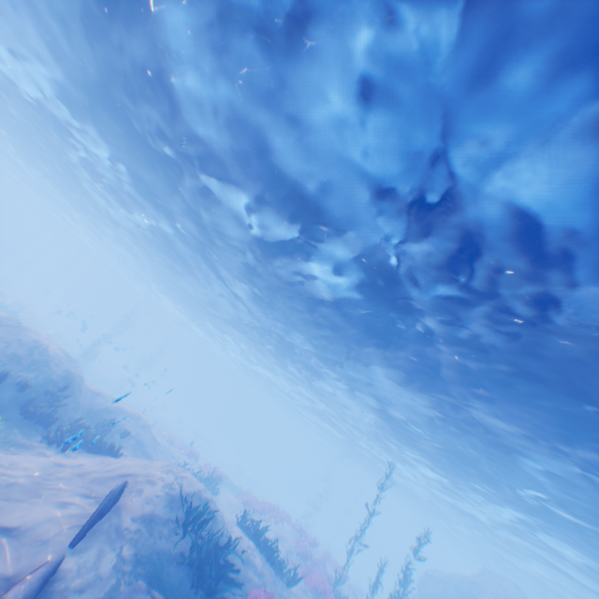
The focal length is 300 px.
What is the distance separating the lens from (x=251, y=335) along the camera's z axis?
30.8 metres

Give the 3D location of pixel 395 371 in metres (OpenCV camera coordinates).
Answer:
(5.20, 3.88, 16.23)

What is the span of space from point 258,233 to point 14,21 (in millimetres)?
14673

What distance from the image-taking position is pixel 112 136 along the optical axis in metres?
16.3

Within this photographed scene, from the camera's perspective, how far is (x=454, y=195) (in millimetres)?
7180

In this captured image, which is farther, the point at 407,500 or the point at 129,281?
the point at 129,281

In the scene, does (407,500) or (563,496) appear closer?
(563,496)

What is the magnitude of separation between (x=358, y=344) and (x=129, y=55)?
15.7m

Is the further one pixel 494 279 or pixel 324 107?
pixel 494 279

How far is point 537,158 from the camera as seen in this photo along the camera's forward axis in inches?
224

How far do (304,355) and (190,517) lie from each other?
15.6 meters

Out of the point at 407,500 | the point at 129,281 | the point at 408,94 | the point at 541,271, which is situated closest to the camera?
the point at 408,94

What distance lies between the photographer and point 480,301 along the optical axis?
909cm

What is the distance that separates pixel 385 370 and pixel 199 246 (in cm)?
1449

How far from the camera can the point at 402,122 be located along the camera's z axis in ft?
21.9

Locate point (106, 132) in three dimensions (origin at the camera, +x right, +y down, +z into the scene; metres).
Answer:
(-10.60, -9.16, 16.42)

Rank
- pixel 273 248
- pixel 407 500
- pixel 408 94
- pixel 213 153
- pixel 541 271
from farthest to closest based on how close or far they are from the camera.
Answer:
pixel 407 500
pixel 273 248
pixel 213 153
pixel 541 271
pixel 408 94

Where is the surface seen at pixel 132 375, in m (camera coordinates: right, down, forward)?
(-31.01, 14.16, 55.59)

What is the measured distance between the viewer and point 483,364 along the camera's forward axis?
11219 millimetres

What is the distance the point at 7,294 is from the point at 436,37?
5033 centimetres

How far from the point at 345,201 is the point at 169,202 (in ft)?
42.9

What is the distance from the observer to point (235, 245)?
16969 millimetres

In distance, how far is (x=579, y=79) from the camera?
4.64 m
